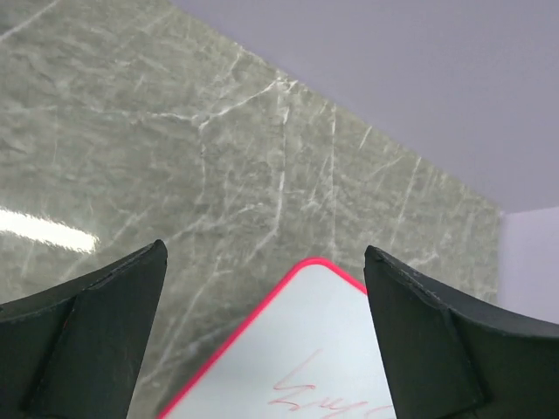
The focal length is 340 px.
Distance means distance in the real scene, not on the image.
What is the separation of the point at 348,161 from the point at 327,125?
7.5 cm

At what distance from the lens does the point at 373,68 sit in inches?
20.70

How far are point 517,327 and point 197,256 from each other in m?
0.412

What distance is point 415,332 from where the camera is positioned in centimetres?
9.5

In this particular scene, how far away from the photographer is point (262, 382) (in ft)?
1.191

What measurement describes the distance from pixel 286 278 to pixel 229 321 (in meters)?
0.171

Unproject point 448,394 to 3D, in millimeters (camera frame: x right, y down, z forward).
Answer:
(39, 42, 78)

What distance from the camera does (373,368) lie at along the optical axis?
0.382 meters

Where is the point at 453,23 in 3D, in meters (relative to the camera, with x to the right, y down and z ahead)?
(0.221, -0.238, 0.426)

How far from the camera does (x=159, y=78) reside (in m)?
0.454

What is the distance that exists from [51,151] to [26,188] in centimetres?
4.8

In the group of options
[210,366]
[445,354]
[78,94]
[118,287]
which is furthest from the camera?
[78,94]

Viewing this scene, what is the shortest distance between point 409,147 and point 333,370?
1.654 feet

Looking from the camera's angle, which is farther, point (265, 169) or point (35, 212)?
point (265, 169)

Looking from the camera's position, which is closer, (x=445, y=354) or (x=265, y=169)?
(x=445, y=354)

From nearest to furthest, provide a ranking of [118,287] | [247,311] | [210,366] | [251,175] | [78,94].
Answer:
[118,287], [210,366], [78,94], [247,311], [251,175]

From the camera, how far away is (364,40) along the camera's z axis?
48.0 cm

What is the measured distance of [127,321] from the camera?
108mm

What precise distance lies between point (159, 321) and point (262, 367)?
14.1 cm

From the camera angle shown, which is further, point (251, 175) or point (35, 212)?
point (251, 175)

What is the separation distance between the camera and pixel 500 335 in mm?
61

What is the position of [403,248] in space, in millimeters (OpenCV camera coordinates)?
(243, 71, 660)

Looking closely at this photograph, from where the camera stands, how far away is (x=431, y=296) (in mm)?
91
